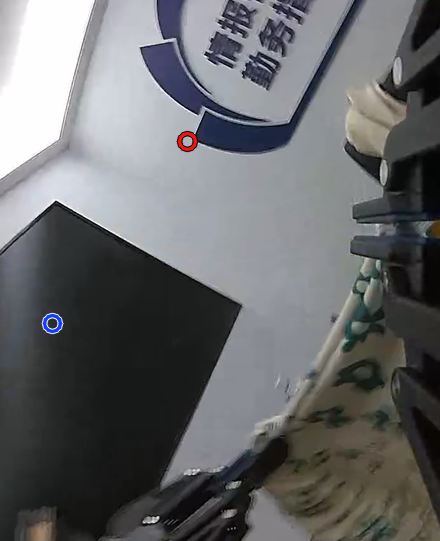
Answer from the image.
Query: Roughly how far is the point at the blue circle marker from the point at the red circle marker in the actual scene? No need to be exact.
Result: 152 centimeters
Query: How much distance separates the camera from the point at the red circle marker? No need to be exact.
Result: 311 centimeters
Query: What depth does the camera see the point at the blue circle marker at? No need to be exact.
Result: 239 centimeters
